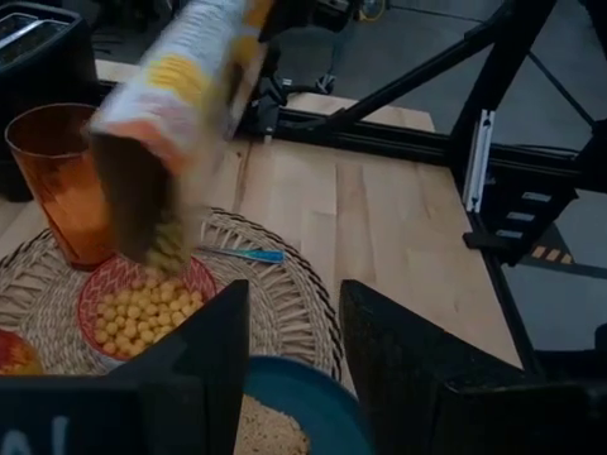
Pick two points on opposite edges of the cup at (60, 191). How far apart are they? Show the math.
Real size ≈ 16.5 cm
Edge pixels: (47, 104), (71, 265)
Size in pixels = √((71 - 47)² + (265 - 104)²) = 163 px
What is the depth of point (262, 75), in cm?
66.7
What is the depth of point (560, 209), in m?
0.708
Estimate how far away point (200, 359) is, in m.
0.064
